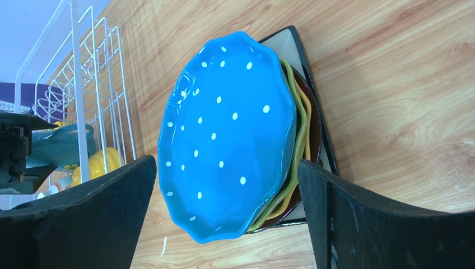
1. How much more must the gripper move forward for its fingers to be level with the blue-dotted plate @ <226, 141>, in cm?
5.9 cm.
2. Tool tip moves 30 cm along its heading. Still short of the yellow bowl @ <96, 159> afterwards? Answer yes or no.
No.
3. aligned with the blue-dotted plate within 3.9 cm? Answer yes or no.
No.
